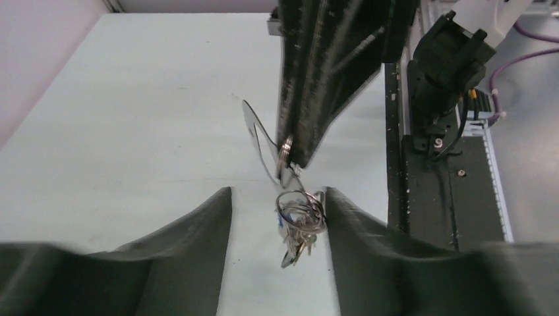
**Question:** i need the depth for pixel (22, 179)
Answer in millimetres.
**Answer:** Approx. 494 millimetres

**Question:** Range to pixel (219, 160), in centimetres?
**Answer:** Approx. 47.3 centimetres

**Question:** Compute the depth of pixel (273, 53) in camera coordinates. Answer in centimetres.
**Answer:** Approx. 59.0 centimetres

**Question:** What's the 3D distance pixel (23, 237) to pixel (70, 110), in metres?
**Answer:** Approx. 0.255 metres

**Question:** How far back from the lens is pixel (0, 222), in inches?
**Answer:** Approx. 17.9 inches

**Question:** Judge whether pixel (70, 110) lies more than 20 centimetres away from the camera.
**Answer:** Yes

